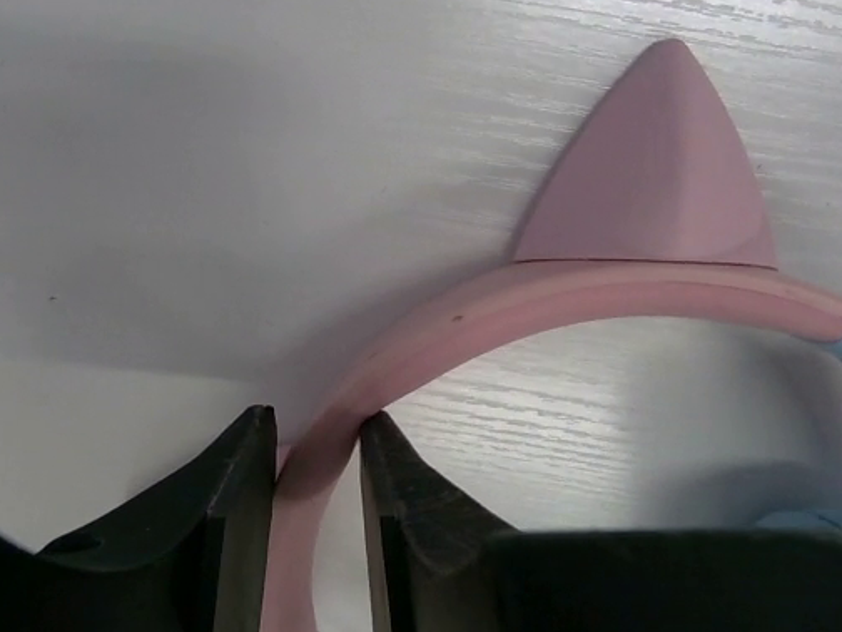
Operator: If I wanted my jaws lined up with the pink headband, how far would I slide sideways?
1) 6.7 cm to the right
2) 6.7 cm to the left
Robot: 1) 6.7 cm to the right
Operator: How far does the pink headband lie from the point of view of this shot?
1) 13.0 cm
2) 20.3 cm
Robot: 1) 13.0 cm
